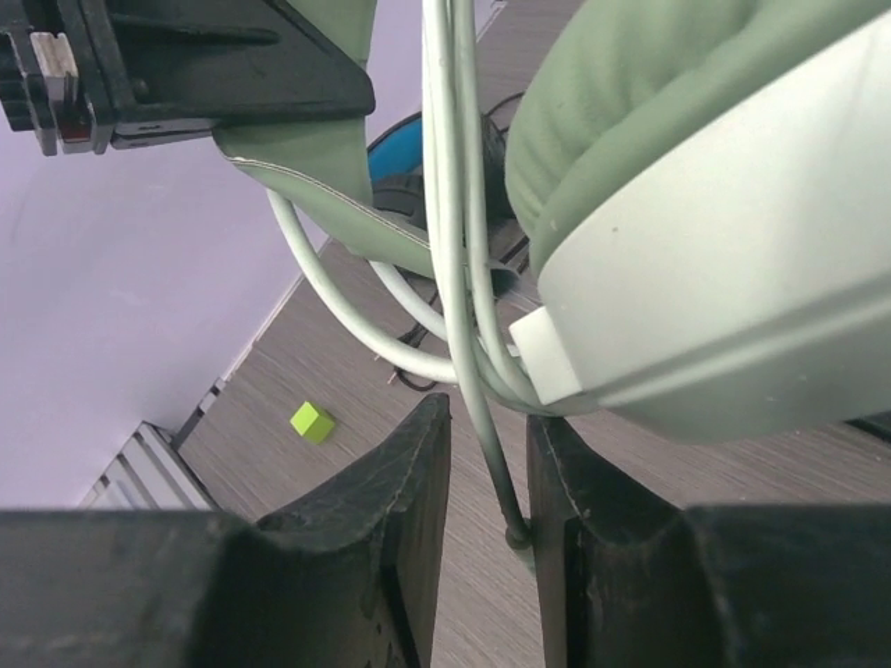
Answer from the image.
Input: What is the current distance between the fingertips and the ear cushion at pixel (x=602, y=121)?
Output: roughly 89 millimetres
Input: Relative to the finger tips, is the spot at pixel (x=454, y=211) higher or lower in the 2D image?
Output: higher
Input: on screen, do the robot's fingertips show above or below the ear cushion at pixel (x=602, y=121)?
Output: below
